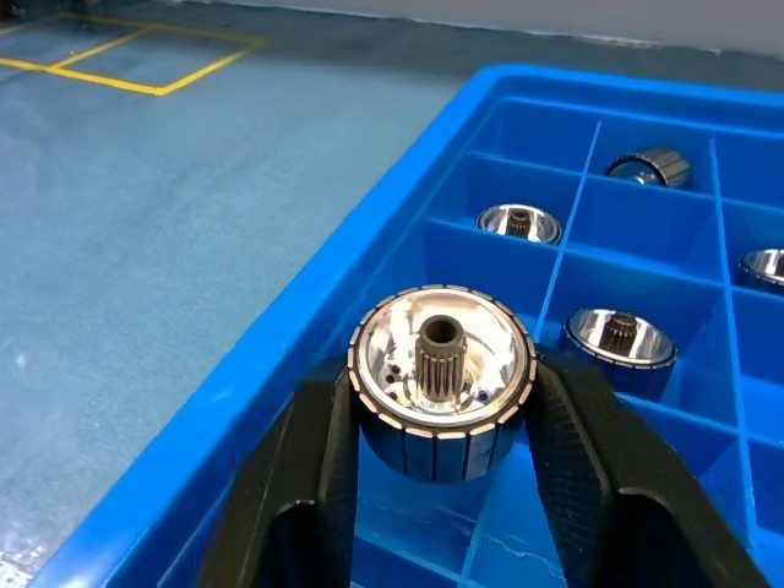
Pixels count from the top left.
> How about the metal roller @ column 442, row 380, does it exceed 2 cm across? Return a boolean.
True
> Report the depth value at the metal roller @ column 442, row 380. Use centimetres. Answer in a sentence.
The range from the camera to the metal roller @ column 442, row 380 is 8.9 cm.
